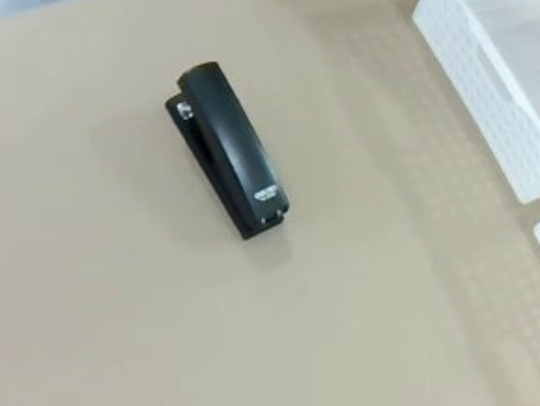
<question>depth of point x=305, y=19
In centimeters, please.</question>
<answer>Point x=305, y=19 sits about 55.9 cm away.</answer>
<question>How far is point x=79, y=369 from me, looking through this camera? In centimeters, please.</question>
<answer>Around 40.8 cm.</answer>
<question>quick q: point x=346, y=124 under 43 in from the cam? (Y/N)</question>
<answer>Y.</answer>
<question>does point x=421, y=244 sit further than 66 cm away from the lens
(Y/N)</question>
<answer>N.</answer>
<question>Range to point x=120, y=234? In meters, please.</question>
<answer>0.449 m.</answer>
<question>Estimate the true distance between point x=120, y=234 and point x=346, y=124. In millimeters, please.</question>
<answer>Approximately 196 mm.</answer>
